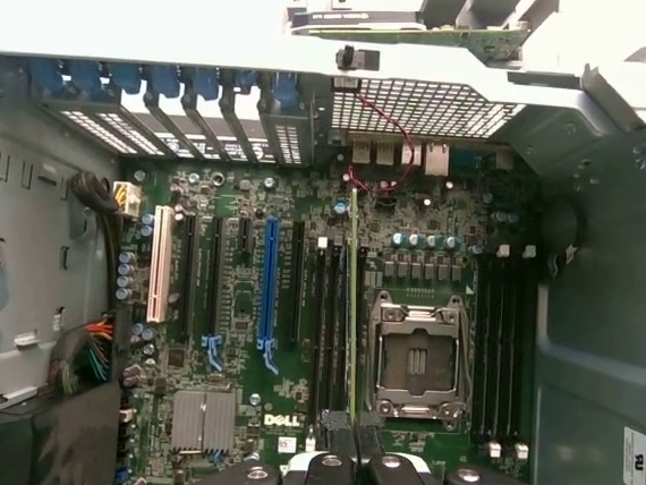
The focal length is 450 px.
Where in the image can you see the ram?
[355,311]

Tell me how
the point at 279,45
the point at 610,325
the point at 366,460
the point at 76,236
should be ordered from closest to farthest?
the point at 366,460, the point at 279,45, the point at 610,325, the point at 76,236

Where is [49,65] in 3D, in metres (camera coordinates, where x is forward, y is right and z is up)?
(0.228, -0.138, 0.090)

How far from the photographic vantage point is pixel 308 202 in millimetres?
348

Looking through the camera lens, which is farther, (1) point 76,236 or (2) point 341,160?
(2) point 341,160

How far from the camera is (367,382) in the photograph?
0.333m

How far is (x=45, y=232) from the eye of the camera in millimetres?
263

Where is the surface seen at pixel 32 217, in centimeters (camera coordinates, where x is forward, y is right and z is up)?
(25.0, -16.2, 1.4)

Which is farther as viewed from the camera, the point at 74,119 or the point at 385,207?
the point at 385,207

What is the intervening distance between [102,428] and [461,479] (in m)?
0.271

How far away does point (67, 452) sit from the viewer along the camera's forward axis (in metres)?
0.245

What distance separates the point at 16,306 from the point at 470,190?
1.022 feet

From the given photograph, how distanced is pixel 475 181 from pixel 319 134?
5.08 inches

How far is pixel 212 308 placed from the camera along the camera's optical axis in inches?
13.05

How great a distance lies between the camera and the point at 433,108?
26.7 centimetres

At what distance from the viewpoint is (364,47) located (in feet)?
0.666

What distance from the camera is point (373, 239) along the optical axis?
346 millimetres

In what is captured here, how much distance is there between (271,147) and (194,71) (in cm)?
8.3
